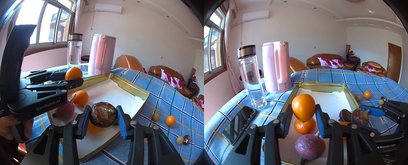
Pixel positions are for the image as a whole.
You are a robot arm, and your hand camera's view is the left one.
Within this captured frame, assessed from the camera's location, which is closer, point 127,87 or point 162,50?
point 127,87

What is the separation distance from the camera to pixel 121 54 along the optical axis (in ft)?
7.402

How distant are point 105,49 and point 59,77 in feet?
0.758

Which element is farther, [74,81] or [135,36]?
[135,36]

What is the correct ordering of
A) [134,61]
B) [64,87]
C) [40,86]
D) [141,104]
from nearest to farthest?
[40,86] < [64,87] < [141,104] < [134,61]

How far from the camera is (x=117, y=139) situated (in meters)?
0.143

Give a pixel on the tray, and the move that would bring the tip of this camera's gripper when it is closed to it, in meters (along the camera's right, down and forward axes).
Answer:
[132, 89], offset (0.115, -0.030, 0.161)

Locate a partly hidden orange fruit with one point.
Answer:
(95, 128)

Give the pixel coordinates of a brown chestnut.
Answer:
(186, 139)

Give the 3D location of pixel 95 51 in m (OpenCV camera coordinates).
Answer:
(-0.039, -0.179, 0.359)

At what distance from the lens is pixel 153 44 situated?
189.8 cm

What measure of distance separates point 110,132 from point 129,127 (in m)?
0.098

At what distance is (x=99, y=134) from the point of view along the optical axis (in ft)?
0.469

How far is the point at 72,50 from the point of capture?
11.43 inches

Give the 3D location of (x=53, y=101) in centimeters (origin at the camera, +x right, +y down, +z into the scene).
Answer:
(-5.7, 1.7, 7.5)

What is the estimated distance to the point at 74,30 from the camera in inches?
64.02

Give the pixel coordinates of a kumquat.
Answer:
(170, 120)

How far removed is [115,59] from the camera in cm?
235.8

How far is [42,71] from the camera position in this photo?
0.442 feet

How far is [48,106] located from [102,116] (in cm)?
6.9

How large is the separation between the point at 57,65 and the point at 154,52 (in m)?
2.849
